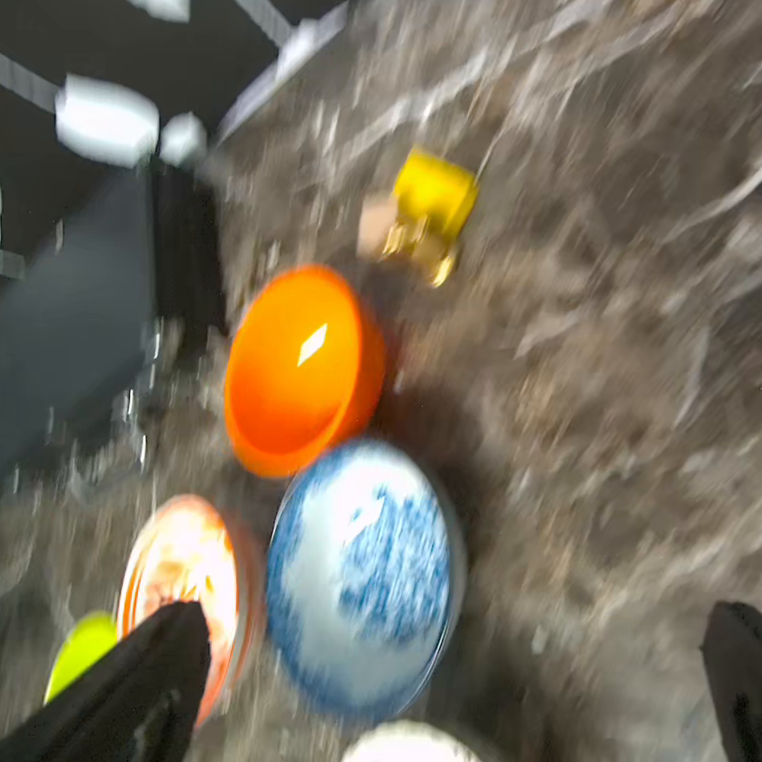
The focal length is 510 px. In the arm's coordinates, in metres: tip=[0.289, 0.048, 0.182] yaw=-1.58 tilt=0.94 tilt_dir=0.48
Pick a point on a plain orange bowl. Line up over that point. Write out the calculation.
Plain orange bowl: pixel (305, 366)
Spot straight below the gripper: (654, 564)
Offset right in the picture ≈ -0.203 m
Offset up in the picture ≈ 0.106 m
Picture right, in the arm's axes = (cos(yaw), sin(yaw)) = (cos(-1.58), sin(-1.58)) = (-0.009, -1.000)
Picture up, in the arm's axes = (-sin(yaw), cos(yaw)) = (1.000, -0.009)
Move = offset right × picture right + offset up × picture up = -0.203 × (-0.009, -1.000) + 0.106 × (1.000, -0.009) = (0.108, 0.202) m
Target = tip + move = (0.289, 0.048) + (0.108, 0.202) = (0.397, 0.250) m
Distance to move = √(0.108² + 0.202²) = 0.229 m
Lined up already (within 0.02 m)? 0.229 ≥ 0.02, so no
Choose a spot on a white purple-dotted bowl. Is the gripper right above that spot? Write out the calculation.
White purple-dotted bowl: pixel (366, 553)
Spot straight below the gripper: (654, 564)
Offset right in the picture ≈ -0.156 m
Offset up in the picture ≈ 0.000 m
Picture right, in the arm's axes = (cos(yaw), sin(yaw)) = (cos(-1.58), sin(-1.58)) = (-0.009, -1.000)
Picture up, in the arm's axes = (-sin(yaw), cos(yaw)) = (1.000, -0.009)
Move = offset right × picture right + offset up × picture up = -0.156 × (-0.009, -1.000) + 0.000 × (1.000, -0.009) = (0.001, 0.156) m
Target = tip + move = (0.289, 0.048) + (0.001, 0.156) = (0.290, 0.204) m
Distance to move = √(0.001² + 0.156²) = 0.156 m
Lined up (within 0.02 m)? 0.156 ≥ 0.02, so no
